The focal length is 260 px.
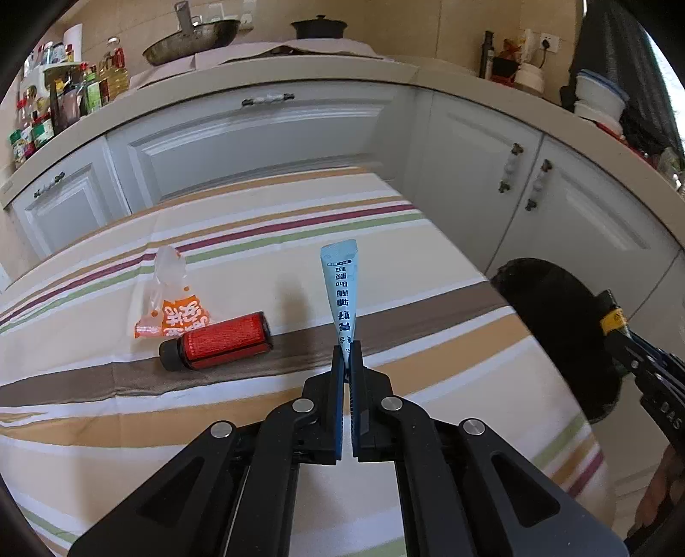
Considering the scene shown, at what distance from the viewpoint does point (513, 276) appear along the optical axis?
0.339 metres

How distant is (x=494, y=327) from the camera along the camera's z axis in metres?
0.172

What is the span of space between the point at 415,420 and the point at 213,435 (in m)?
0.061

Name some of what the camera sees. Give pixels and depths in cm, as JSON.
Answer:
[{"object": "black cap", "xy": [171, 355], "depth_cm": 12.6}, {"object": "worktop", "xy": [257, 257], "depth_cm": 21.1}, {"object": "thin pale-blue sachet", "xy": [341, 291], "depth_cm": 13.6}]

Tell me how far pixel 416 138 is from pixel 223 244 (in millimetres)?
681

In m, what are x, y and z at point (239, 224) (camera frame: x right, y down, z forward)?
(-0.108, -0.064, 0.244)

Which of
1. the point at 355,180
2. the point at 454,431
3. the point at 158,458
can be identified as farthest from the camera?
the point at 355,180

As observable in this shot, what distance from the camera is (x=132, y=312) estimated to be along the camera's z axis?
0.533ft

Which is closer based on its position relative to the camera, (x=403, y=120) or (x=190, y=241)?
(x=190, y=241)

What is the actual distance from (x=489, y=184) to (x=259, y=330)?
1.944 feet

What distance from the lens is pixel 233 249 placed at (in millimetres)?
218

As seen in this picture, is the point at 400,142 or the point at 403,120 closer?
the point at 403,120

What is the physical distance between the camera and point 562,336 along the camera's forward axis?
0.354 metres

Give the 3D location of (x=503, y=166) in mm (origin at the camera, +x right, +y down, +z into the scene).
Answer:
(342, -264, 454)

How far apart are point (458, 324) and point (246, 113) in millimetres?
593

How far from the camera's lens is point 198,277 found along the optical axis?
0.631ft

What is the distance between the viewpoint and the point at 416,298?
0.188 metres

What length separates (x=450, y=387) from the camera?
0.463 ft
